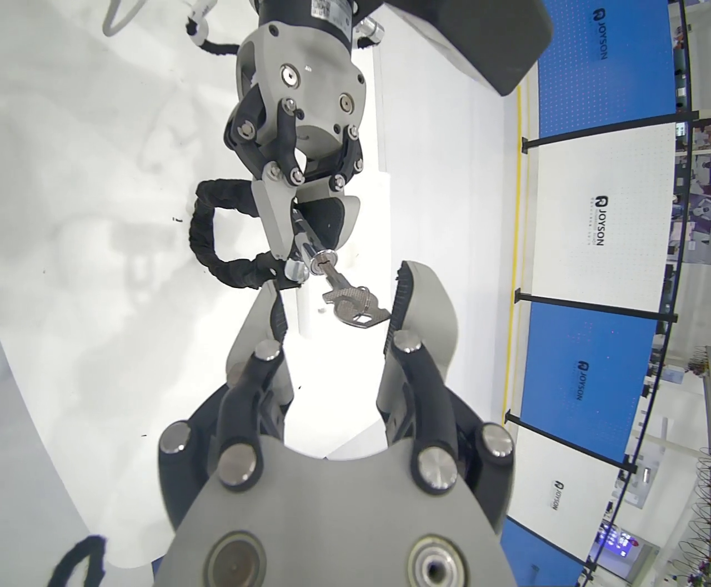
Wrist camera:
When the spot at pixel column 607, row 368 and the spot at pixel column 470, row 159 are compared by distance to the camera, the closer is the spot at pixel column 470, row 159.
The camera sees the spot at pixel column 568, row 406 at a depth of 8.6ft.
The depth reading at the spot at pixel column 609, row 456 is 7.7ft.
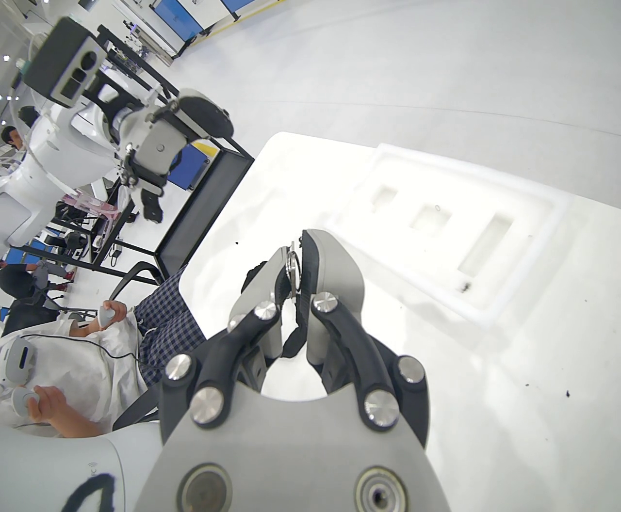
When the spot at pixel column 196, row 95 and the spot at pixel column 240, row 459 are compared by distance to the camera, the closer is the spot at pixel column 240, row 459.
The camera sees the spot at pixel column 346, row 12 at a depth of 6.3ft.
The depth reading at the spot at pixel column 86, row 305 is 9.3ft.
